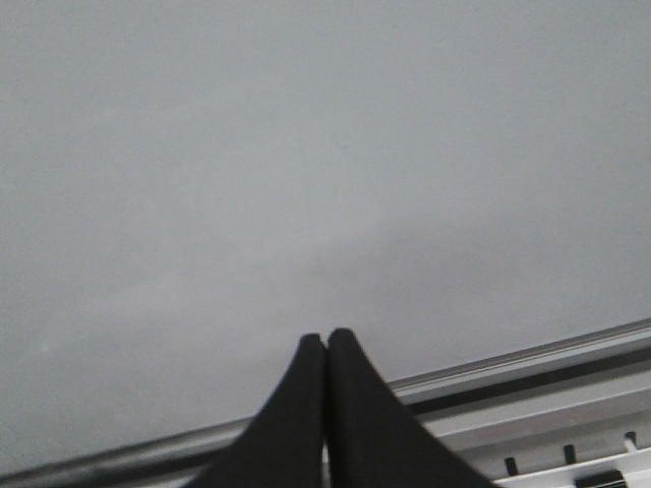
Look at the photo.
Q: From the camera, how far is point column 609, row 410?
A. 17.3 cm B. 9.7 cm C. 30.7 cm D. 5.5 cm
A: C. 30.7 cm
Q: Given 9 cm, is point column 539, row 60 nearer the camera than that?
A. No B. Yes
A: A. No
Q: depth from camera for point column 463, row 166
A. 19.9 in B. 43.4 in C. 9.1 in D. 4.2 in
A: C. 9.1 in
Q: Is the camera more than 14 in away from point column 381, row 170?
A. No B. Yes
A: A. No
